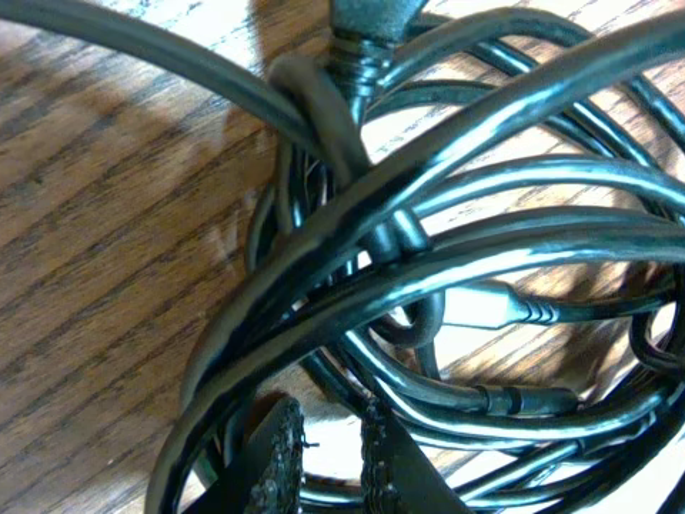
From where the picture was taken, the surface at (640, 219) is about 2.8in away.
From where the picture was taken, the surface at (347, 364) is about 3.3in away.
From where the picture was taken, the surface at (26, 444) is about 3.1in away.
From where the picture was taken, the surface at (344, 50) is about 2.5in away.
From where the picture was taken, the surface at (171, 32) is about 2.6in away.
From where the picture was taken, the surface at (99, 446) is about 3.3in away.
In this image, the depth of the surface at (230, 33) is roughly 2.9in.
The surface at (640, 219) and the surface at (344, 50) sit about 2.0in from each other.
